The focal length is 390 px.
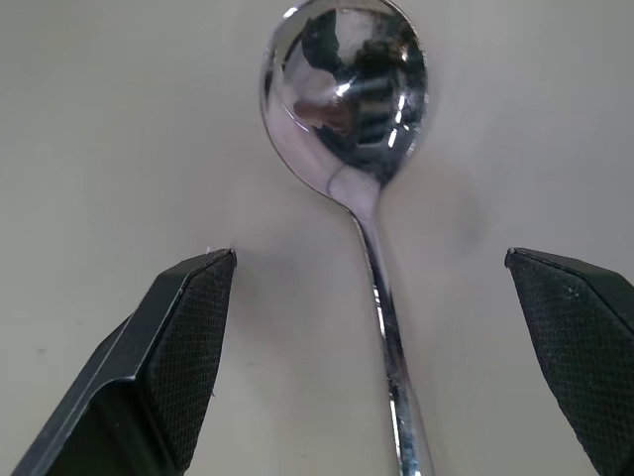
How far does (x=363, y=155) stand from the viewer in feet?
0.341

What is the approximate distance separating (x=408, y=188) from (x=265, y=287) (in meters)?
0.047

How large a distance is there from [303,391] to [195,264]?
0.141 feet

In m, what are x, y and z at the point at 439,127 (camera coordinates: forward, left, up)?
(0.109, -0.036, 0.031)

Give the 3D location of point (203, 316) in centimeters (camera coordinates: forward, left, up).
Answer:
(7.9, 2.2, -1.6)

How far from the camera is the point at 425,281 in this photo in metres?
0.106

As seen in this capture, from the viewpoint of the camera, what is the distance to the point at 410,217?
10.7cm

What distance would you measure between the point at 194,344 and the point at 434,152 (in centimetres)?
7.9

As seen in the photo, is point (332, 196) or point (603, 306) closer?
point (603, 306)

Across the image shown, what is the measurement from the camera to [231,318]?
4.03 inches

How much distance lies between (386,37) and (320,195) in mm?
44

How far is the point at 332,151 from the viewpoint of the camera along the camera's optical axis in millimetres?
103

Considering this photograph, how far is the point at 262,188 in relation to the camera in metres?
0.105

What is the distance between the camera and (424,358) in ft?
0.332

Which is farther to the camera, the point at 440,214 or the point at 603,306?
the point at 440,214

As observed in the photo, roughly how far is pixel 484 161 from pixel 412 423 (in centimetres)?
7.4

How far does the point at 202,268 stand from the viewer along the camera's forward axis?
82 millimetres

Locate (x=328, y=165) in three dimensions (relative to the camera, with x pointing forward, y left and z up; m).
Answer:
(0.104, -0.004, 0.019)

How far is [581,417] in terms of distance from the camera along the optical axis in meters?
0.073

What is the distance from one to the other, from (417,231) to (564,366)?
0.046 metres

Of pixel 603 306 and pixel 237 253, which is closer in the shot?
pixel 603 306
